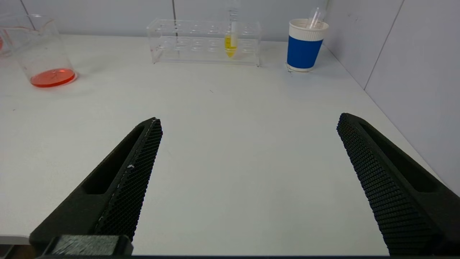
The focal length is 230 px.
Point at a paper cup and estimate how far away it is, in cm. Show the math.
Position in the image: (306, 38)
Edges: (300, 71), (308, 28)
Size in the image = √((308 - 300)² + (71 - 28)²) = 44 px
Physical size ≈ 8.7 cm
Depth = focal length × physical size / size in the image = 230 × 8.7 / 44 = 45.5 cm
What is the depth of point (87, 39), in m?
0.623
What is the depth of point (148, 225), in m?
0.226
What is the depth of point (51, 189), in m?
0.252
